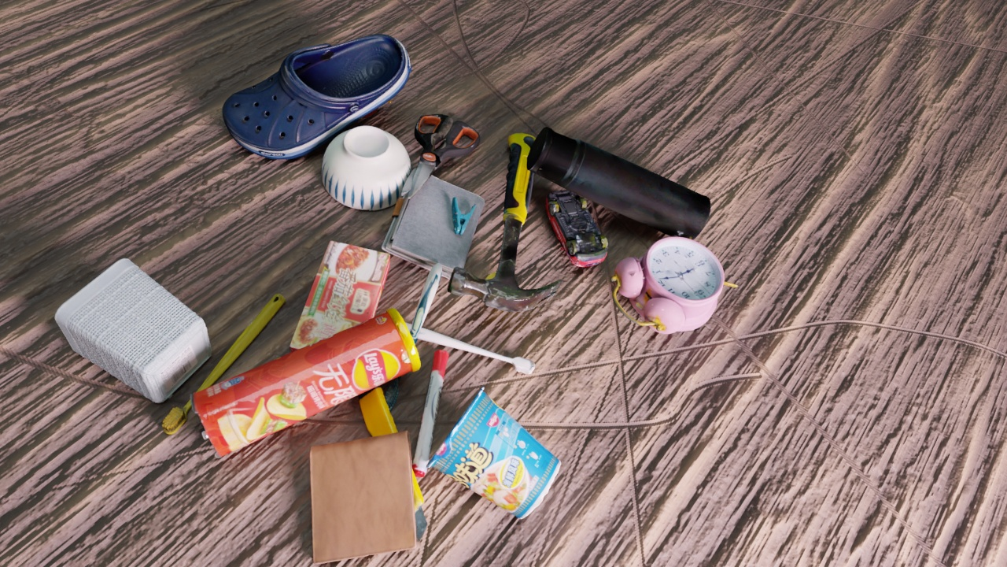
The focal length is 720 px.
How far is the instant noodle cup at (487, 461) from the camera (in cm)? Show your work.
Edge pixels: (454, 426), (548, 493)
Real size parallel to the image plane: about 11.6 cm
Size in pixels = sqrt((548 - 454)^2 + (493 - 426)^2) = 115 px
Depth = focal length * real size / size in pixels = 720 * 11.6 / 115 = 72.6 cm
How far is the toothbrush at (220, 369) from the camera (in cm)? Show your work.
Edge pixels: (279, 294), (164, 432)
Real size parallel to the image plane: about 19.2 cm
Size in pixels = sqrt((279 - 164)^2 + (432 - 294)^2) = 180 px
Depth = focal length * real size / size in pixels = 720 * 19.2 / 180 = 76.8 cm
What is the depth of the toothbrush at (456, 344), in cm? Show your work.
Edge pixels: (417, 331), (534, 369)
Real size parallel to the image plane: about 14.1 cm
Size in pixels = sqrt((534 - 417)^2 + (369 - 331)^2) = 123 px
Depth = focal length * real size / size in pixels = 720 * 14.1 / 123 = 82.5 cm
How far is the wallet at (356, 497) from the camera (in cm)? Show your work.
Edge pixels: (362, 439), (362, 556)
Real size parallel to the image plane: about 11.4 cm
Size in pixels = 556 - 439 = 117 px
Depth = focal length * real size / size in pixels = 720 * 11.4 / 117 = 70.2 cm
